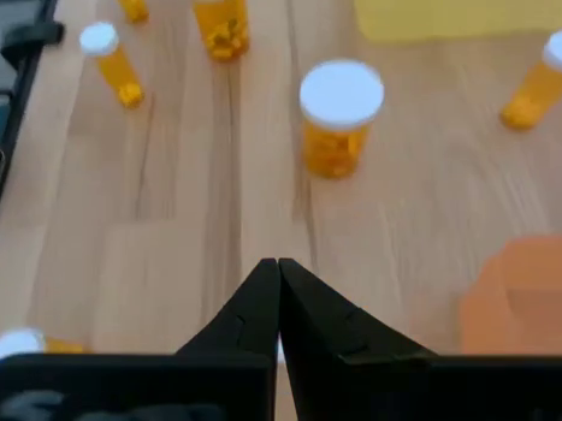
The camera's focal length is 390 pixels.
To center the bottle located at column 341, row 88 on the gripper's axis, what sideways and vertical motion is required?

Right by 4.6cm, up by 4.1cm

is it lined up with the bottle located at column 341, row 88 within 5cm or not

No

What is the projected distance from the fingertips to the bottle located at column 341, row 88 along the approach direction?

About 12.8cm

